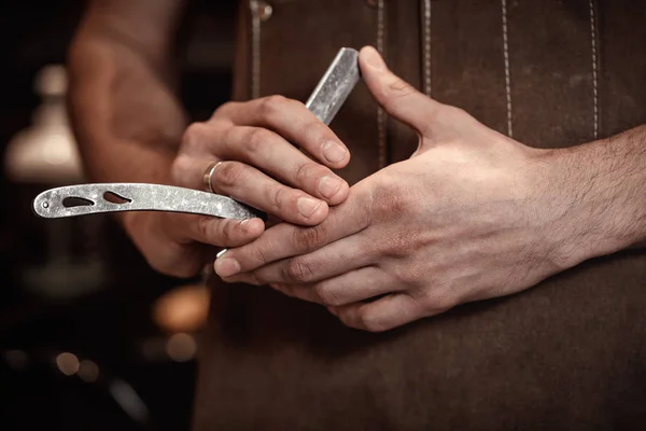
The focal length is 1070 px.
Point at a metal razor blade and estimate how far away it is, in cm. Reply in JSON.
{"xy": [187, 196], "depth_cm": 56.0}
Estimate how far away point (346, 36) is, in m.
0.670
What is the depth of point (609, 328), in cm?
63.0
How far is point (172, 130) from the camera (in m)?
0.786
